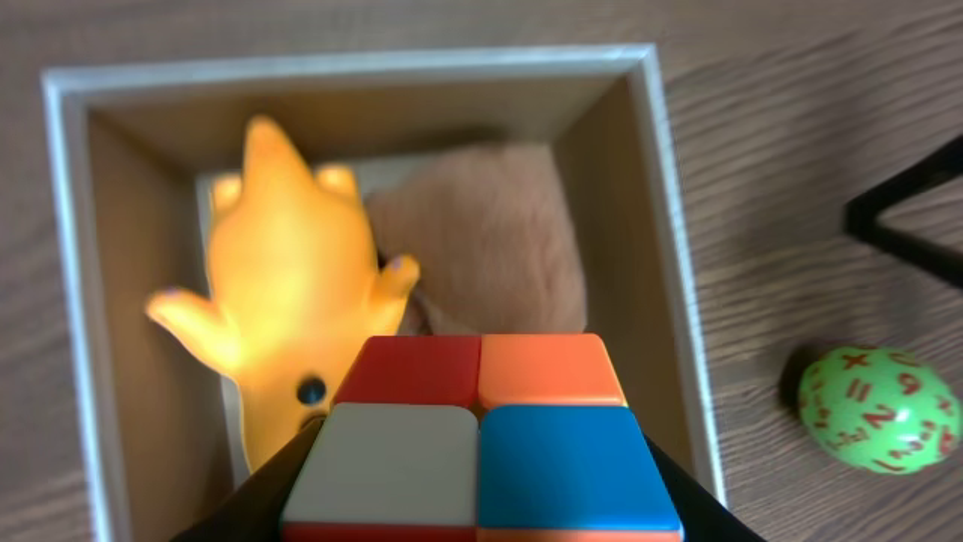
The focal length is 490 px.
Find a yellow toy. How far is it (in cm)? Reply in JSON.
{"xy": [303, 300], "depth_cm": 18.0}
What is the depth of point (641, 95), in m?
0.172
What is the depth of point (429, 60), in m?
0.158
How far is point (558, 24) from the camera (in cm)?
27.6
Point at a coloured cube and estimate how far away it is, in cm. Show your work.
Location: (543, 369)
Endpoints: (480, 371), (611, 368)
Apparent size = √((611 − 480)² + (371 − 368)²) = 131 px
Actual size ≈ 2.5 cm
Depth = focal length × actual size ÷ apparent size = 490 × 2.5 ÷ 131 = 9.4 cm
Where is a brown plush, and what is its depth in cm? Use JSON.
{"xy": [473, 216], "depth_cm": 17.4}
